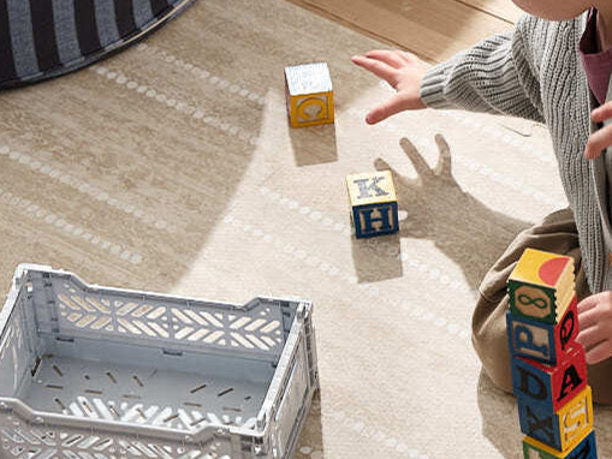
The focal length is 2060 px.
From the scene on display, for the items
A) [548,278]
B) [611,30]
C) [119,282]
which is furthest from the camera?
[119,282]

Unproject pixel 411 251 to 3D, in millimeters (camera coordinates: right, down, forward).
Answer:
(113, 24, 2204)

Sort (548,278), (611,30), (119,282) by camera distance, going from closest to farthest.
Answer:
(548,278) → (611,30) → (119,282)

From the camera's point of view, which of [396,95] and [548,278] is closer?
[548,278]

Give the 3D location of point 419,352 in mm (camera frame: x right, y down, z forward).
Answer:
(115, 125, 2099)

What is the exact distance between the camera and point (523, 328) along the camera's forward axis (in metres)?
1.57

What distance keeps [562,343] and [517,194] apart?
704mm

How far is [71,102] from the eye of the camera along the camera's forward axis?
243cm

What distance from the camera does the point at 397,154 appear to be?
7.64 ft

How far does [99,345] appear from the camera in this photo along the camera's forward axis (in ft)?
6.80

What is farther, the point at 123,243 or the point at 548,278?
the point at 123,243

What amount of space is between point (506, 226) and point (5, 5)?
0.62m

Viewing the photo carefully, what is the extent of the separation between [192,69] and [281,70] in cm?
10

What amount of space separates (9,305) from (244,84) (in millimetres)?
527

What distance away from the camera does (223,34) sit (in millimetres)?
2500

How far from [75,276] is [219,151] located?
36 cm

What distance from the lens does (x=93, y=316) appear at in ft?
6.73

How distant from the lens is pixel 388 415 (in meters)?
2.04

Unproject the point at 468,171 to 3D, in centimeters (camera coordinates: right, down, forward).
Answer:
(18, -7, 230)

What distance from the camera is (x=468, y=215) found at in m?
2.24

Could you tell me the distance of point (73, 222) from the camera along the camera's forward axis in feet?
7.47

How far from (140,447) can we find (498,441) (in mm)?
351

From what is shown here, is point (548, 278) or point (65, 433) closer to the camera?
point (548, 278)
